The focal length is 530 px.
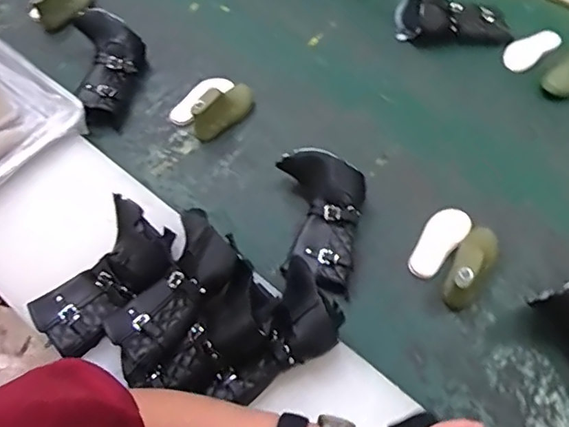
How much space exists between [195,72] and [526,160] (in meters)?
0.62

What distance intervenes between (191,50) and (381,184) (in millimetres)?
470

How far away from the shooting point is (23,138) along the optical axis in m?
0.82

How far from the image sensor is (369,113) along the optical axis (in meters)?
0.95

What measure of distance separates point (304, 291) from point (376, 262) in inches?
8.24

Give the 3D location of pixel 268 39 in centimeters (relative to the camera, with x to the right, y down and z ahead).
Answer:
(-3.2, -34.7, 106.7)

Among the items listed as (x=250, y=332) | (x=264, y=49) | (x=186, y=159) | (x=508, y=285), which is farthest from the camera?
(x=264, y=49)

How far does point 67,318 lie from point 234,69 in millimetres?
571

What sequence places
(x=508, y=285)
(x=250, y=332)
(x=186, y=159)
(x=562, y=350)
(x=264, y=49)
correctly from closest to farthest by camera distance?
(x=250, y=332), (x=562, y=350), (x=508, y=285), (x=186, y=159), (x=264, y=49)

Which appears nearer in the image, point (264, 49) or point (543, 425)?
point (543, 425)

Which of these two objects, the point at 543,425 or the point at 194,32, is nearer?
the point at 543,425

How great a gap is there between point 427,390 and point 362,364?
9.8 cm

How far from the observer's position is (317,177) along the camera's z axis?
0.79 meters

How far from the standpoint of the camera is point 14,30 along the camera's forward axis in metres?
1.09

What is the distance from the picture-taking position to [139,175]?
0.88 metres

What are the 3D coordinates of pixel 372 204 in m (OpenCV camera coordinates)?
(0.141, -0.014, 0.857)

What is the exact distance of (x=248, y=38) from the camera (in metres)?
1.07

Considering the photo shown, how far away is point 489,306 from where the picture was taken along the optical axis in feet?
2.48

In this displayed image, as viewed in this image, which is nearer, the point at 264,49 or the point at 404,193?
the point at 404,193

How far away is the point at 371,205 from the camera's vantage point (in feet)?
2.81

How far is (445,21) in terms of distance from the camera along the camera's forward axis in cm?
102.0

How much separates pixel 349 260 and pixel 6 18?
0.93 meters

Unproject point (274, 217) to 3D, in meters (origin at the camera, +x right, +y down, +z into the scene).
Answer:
(-0.015, 0.007, 0.817)
